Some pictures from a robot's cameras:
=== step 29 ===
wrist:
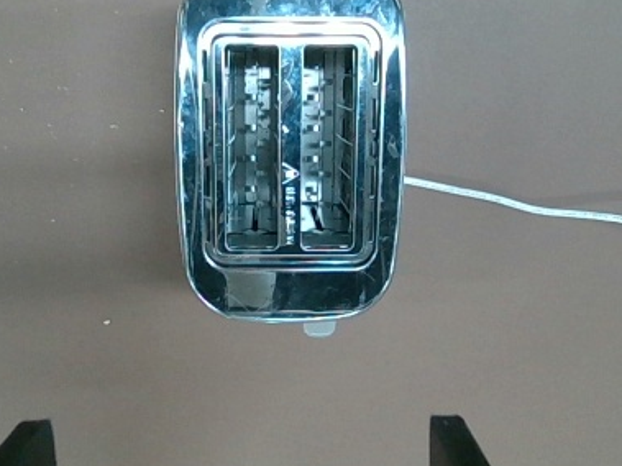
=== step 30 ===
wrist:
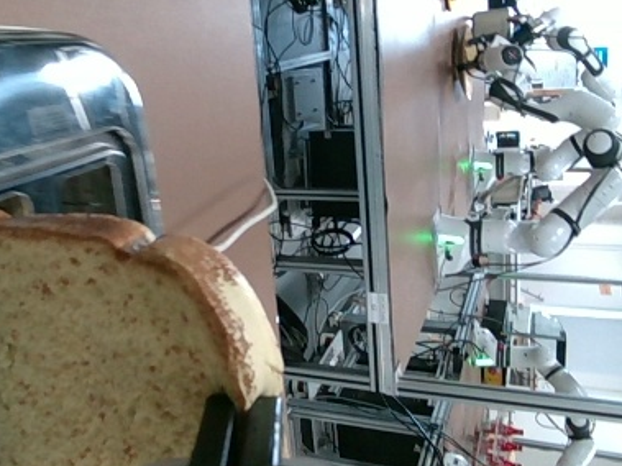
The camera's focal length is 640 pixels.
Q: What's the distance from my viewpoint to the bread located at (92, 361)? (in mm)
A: 175 mm
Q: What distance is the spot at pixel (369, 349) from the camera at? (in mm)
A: 1495 mm
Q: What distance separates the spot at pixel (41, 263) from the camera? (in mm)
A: 172 mm
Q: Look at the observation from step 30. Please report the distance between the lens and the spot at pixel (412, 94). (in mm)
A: 1577 mm
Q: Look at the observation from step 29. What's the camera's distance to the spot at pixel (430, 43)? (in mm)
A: 584 mm
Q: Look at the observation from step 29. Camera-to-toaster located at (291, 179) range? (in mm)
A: 432 mm
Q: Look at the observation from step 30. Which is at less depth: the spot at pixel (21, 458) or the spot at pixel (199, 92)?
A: the spot at pixel (21, 458)
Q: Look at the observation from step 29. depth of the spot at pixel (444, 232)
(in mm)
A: 631 mm
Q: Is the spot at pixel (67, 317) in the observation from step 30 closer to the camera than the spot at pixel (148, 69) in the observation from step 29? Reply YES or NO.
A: YES
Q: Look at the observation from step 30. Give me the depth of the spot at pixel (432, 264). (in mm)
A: 1908 mm
